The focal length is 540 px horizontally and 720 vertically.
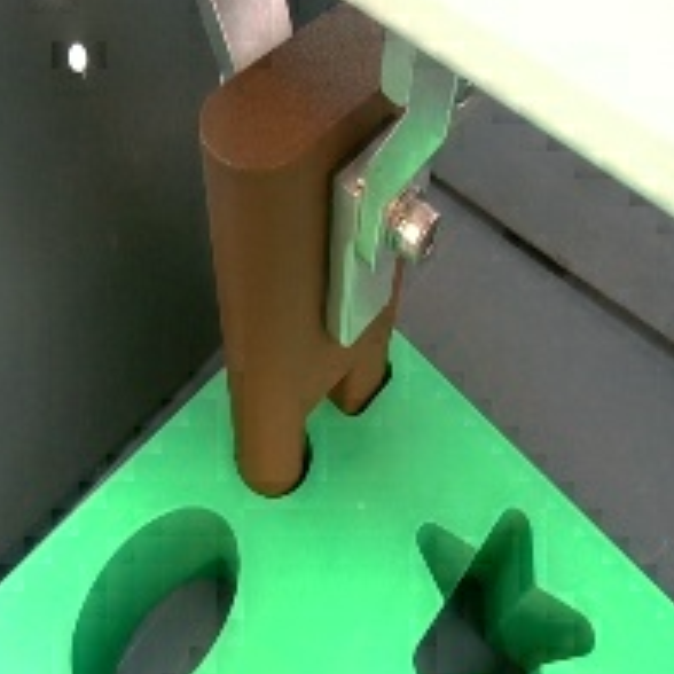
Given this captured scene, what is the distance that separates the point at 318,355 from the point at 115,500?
7.6 centimetres

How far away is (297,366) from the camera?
0.499ft

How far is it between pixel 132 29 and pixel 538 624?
20.9 cm

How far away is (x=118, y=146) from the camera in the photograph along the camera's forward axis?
197mm

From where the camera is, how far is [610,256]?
0.978 ft

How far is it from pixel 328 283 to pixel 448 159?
0.693 ft

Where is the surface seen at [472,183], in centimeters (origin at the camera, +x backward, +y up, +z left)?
(-32.6, 6.7, -7.9)

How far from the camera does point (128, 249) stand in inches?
8.26

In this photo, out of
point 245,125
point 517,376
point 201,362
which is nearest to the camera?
point 245,125

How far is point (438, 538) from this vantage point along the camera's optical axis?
181 millimetres

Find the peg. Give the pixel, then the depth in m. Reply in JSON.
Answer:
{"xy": [290, 276], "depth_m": 0.130}

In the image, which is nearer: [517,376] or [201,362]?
[201,362]

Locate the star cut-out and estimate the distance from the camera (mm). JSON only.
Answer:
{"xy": [503, 634], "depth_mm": 197}

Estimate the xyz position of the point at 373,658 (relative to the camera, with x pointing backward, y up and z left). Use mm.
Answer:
(-155, -71, -11)

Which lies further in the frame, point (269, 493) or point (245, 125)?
point (269, 493)

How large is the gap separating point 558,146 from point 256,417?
228mm

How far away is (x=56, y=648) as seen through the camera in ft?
0.476

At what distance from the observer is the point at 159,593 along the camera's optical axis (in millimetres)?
196

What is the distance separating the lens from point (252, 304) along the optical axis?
13.2cm
